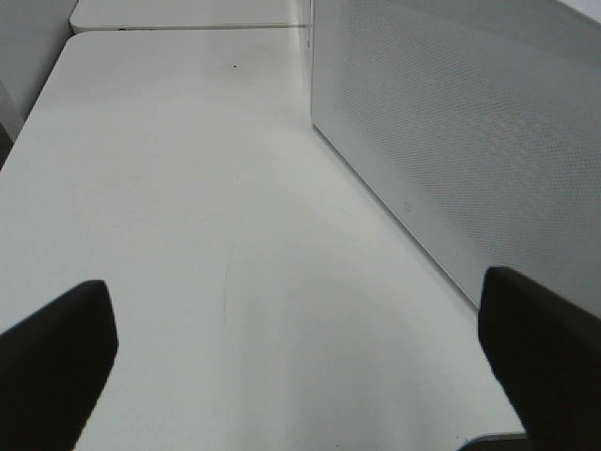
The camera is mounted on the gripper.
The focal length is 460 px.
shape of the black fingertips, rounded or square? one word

Rounded

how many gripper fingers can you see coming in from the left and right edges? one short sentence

There are two gripper fingers in view.

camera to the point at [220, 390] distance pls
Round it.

approx. 36 cm

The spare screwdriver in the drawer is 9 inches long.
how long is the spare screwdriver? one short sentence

The spare screwdriver is 9 inches long.

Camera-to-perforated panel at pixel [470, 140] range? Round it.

approx. 33 cm

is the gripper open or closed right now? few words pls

It's open

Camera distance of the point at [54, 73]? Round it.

approx. 64 cm

